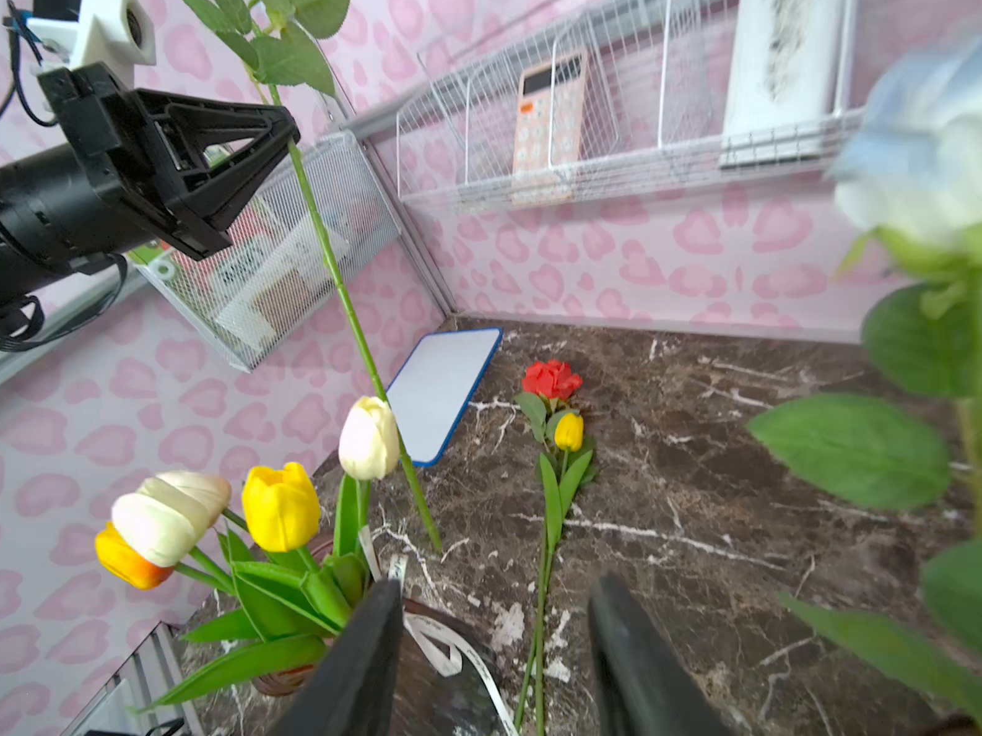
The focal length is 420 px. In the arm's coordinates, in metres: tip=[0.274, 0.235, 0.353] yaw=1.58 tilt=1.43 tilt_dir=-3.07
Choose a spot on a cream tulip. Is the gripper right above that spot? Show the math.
Cream tulip: pixel (369, 440)
Going straight down, the gripper lands: below the picture
Gap right in the picture ≈ -0.093 m
Gap up in the picture ≈ 0.123 m
Picture right, in the arm's axes = (cos(yaw), sin(yaw)) = (cos(1.58), sin(1.58)) = (-0.009, 1.000)
Picture up, in the arm's axes = (-sin(yaw), cos(yaw)) = (-1.000, -0.009)
Move = gap right * picture right + gap up * picture up = -0.093 * (-0.009, 1.000) + 0.123 * (-1.000, -0.009) = (-0.122, -0.094) m
New position = tip + move = (0.274, 0.235) + (-0.122, -0.094) = (0.152, 0.141) m
Distance to move = sqrt((-0.122)^2 + (-0.094)^2) = 0.154 m
Lined up (within 0.02 m)? 0.154 >= 0.02, so no
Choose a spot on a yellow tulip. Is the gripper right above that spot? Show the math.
Yellow tulip: pixel (278, 497)
Going straight down, the gripper lands: below the picture
Gap right in the picture ≈ -0.119 m
Gap up in the picture ≈ 0.080 m
Picture right, in the arm's axes = (cos(yaw), sin(yaw)) = (cos(1.58), sin(1.58)) = (-0.009, 1.000)
Picture up, in the arm's axes = (-sin(yaw), cos(yaw)) = (-1.000, -0.009)
Move = gap right * picture right + gap up * picture up = -0.119 * (-0.009, 1.000) + 0.080 * (-1.000, -0.009) = (-0.079, -0.120) m
New position = tip + move = (0.274, 0.235) + (-0.079, -0.120) = (0.195, 0.115) m
Distance to move = sqrt((-0.079)^2 + (-0.120)^2) = 0.144 m
Lined up (within 0.02 m)? 0.144 >= 0.02, so no
